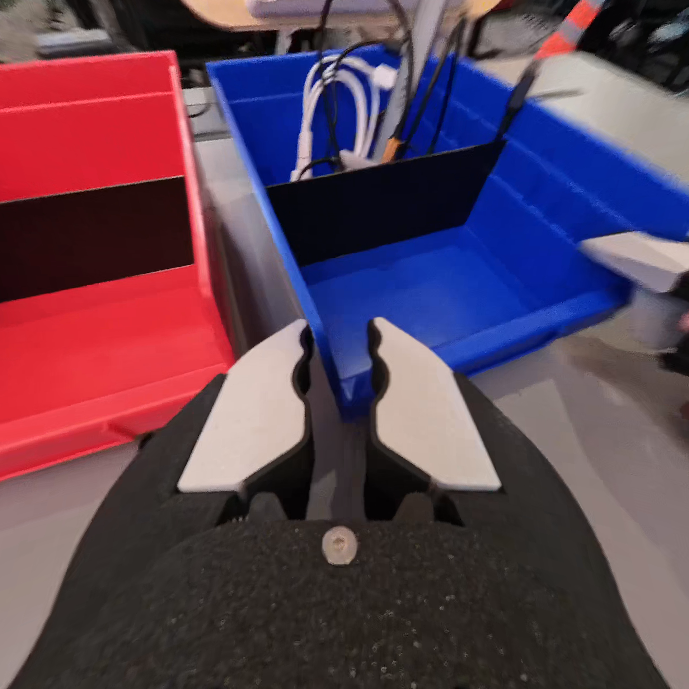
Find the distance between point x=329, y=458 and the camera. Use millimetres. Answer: approximately 176 mm
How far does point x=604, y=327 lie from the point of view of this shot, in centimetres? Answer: approximately 23.3 cm
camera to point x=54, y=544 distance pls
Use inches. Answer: approximately 5.9 in
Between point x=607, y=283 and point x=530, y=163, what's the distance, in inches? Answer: approximately 4.1 in
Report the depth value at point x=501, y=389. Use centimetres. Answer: approximately 20.3 cm
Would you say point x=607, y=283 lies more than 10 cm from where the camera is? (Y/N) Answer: Y
